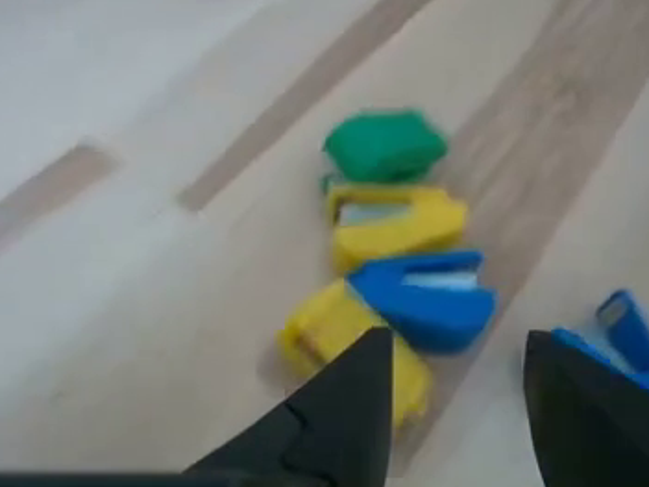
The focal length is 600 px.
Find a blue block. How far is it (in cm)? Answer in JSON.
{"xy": [422, 291], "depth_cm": 15.6}
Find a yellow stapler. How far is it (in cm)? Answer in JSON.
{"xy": [392, 219], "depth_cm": 16.7}
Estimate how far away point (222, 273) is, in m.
0.168
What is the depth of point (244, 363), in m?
0.157
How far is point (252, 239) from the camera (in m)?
0.175
